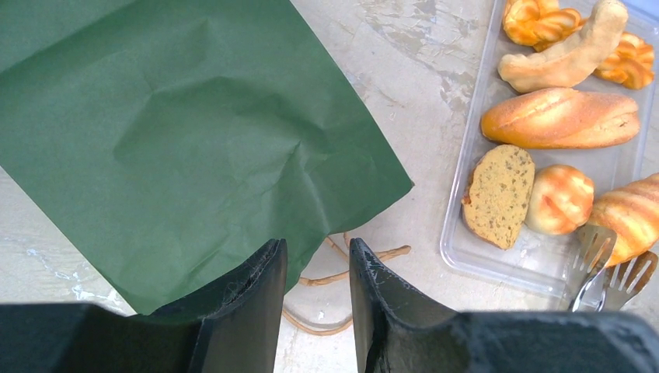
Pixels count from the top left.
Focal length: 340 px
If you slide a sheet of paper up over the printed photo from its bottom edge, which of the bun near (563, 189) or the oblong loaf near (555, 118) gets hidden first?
the bun
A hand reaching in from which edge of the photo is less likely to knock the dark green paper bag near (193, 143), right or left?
right
